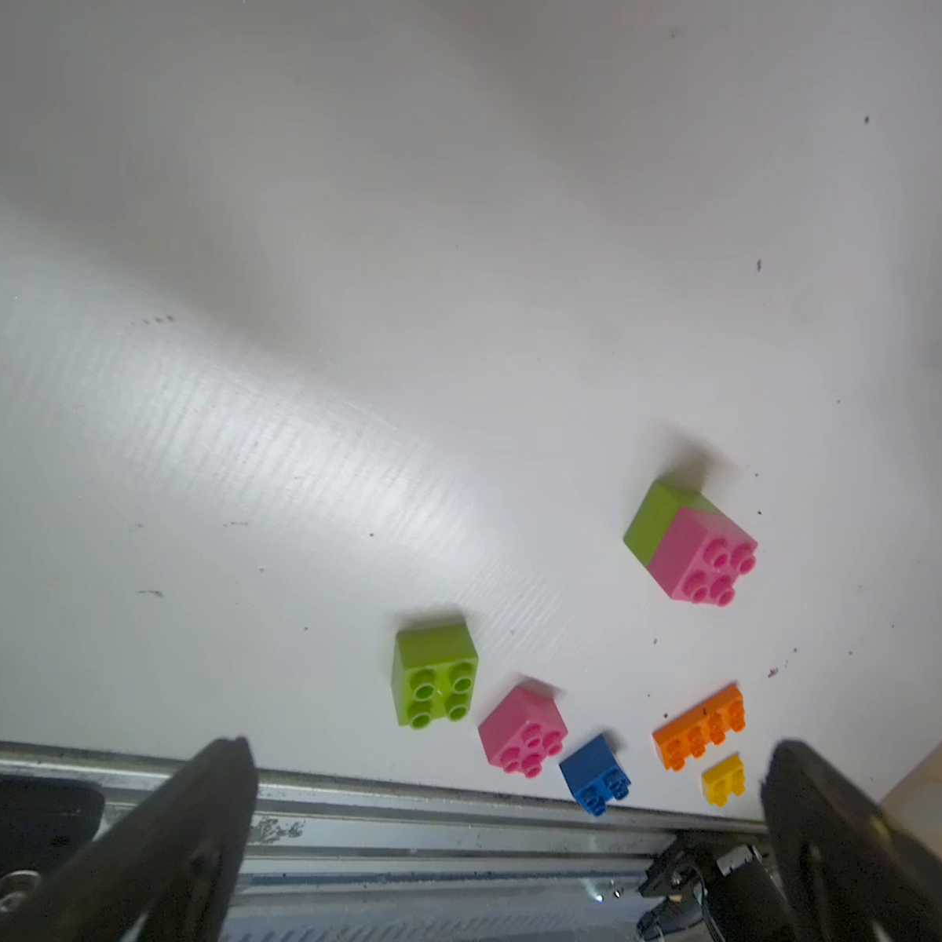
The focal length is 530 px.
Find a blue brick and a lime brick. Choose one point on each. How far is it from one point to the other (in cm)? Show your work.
Blue brick: pixel (598, 783), depth ≈ 30.4 cm
Lime brick: pixel (436, 662), depth ≈ 21.1 cm
Gap across the image ≈ 12.7 cm
Depth gap = 30.4 - 21.1 = 9.3 cm
Total distance = √(gap across the image² + depth gap²) = √(12.7² + 9.3²) = 15.7 cm
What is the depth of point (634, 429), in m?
0.215
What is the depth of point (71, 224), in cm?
12.4
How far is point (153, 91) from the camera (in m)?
0.119
